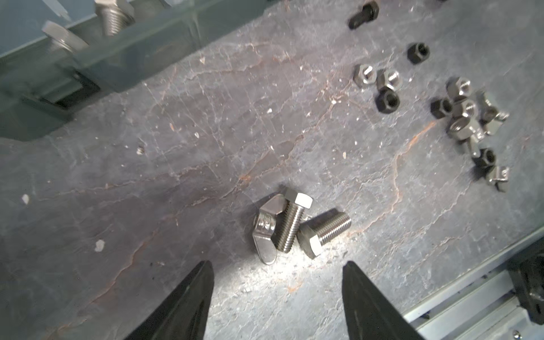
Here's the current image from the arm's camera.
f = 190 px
Gripper should back off from the aluminium rail at x=459, y=297. Down or up in the image?
Answer: up
So in this frame, is the gripper off to the left or the right of the aluminium rail at x=459, y=297?
Answer: left
the spot where the aluminium rail at x=459, y=297 is: what camera-relative move (left/right, up/down, forward/back) gets the silver wing nut at x=265, y=232 there?
Answer: 0.21 m right, 0.09 m down and 0.05 m forward
